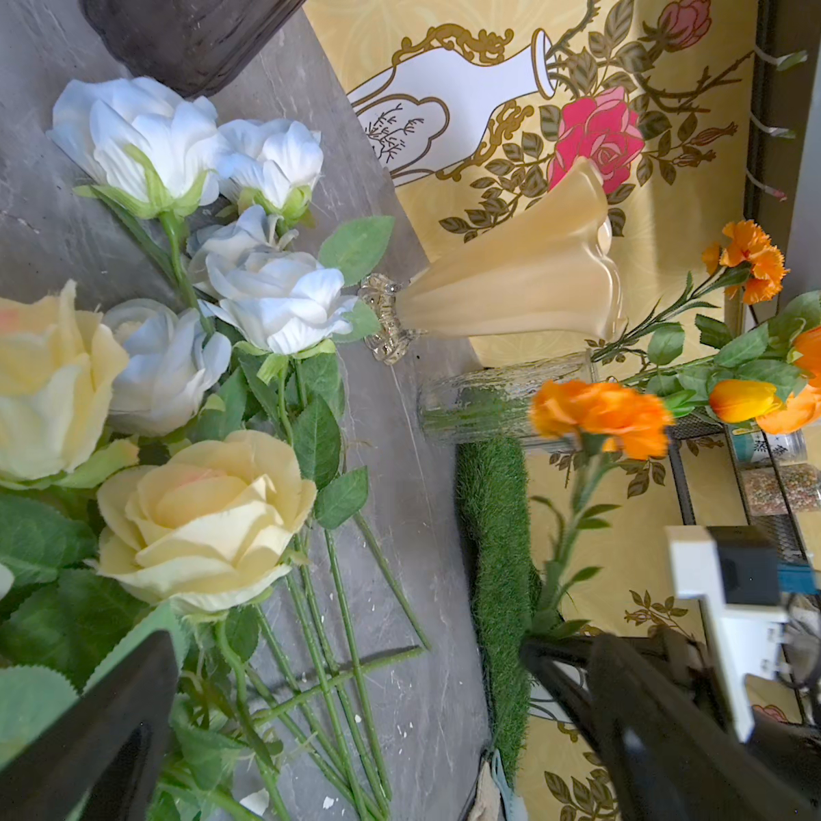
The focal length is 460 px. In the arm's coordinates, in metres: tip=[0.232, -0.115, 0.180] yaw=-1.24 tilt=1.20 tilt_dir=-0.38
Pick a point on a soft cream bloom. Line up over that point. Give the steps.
Soft cream bloom: pixel (205, 517)
Spot straight below the gripper: (59, 619)
Offset right in the image ~ 0.014 m
Offset up in the image ~ 0.030 m
Image right, in the arm's axes = (cos(yaw), sin(yaw)) = (cos(-1.24), sin(-1.24)) = (0.325, -0.946)
Image up, in the arm's axes = (-sin(yaw), cos(yaw)) = (0.946, 0.325)
Move = offset right * image right + offset up * image up = 0.014 * (0.325, -0.946) + 0.030 * (0.946, 0.325) = (0.033, -0.003) m
Target = tip + move = (0.232, -0.115) + (0.033, -0.003) = (0.265, -0.118) m
Length of the move = sqrt(0.033**2 + (-0.003)**2) = 0.033 m
Lined up before the move (within 0.02 m)? 0.033 >= 0.02, so no
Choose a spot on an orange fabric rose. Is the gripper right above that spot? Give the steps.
Orange fabric rose: pixel (744, 400)
Spot straight below the gripper: (59, 619)
Offset right in the image ~ 0.365 m
Offset up in the image ~ 0.130 m
Image right, in the arm's axes = (cos(yaw), sin(yaw)) = (cos(-1.24), sin(-1.24)) = (0.325, -0.946)
Image up, in the arm's axes = (-sin(yaw), cos(yaw)) = (0.946, 0.325)
Move = offset right * image right + offset up * image up = 0.365 * (0.325, -0.946) + 0.130 * (0.946, 0.325) = (0.242, -0.303) m
Target = tip + move = (0.232, -0.115) + (0.242, -0.303) = (0.474, -0.418) m
Length of the move = sqrt(0.242**2 + (-0.303)**2) = 0.388 m
Lined up (within 0.02 m)? 0.388 >= 0.02, so no
